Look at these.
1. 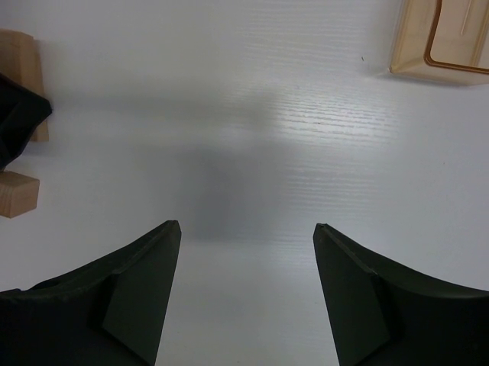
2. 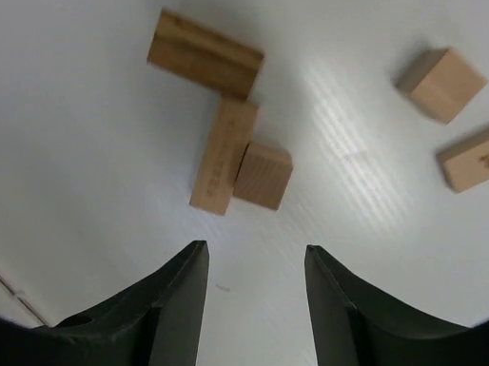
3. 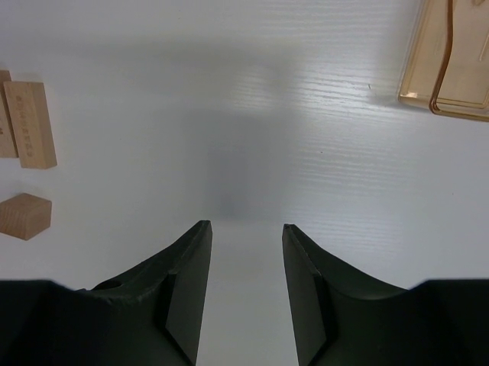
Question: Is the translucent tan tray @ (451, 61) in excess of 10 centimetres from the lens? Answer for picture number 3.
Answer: Yes.

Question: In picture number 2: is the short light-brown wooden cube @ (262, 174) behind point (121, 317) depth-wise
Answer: Yes.

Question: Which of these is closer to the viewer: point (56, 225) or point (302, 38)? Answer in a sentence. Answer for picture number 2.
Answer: Point (302, 38) is nearer.

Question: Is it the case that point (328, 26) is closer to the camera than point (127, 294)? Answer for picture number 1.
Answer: No.

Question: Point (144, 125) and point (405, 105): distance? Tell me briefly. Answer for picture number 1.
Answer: ~22.7 centimetres

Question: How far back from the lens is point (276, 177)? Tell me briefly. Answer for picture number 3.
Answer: Approximately 26.3 centimetres.

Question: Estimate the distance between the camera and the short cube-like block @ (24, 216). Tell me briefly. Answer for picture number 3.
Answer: About 26.7 centimetres.

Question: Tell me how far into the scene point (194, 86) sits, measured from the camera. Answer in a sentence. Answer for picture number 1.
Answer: I'd estimate 25.6 centimetres.

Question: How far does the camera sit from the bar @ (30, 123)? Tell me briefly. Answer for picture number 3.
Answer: About 25.6 centimetres.

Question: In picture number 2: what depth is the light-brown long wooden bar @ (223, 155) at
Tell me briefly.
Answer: Depth: 23.6 centimetres.

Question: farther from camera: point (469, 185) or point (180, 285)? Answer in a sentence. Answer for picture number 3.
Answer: That would be point (469, 185).

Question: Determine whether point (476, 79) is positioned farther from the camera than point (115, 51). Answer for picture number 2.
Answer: No.

